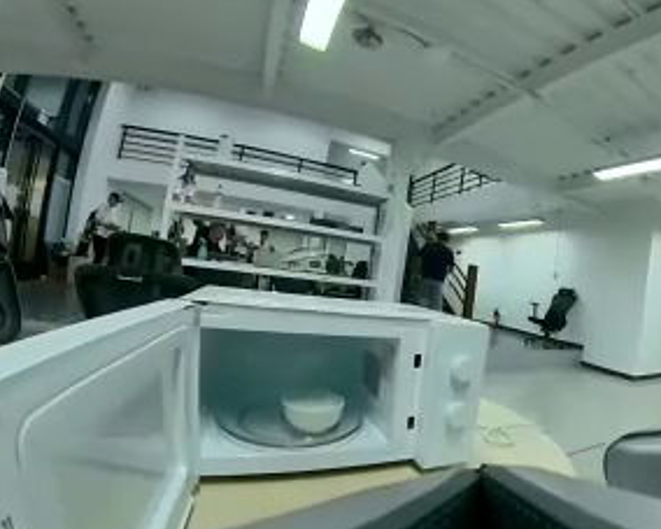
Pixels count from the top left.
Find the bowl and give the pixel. [310, 413]
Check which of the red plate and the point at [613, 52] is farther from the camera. Red plate not visible.
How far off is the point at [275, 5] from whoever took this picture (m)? 2.195m.
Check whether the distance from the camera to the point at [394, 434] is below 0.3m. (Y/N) N.
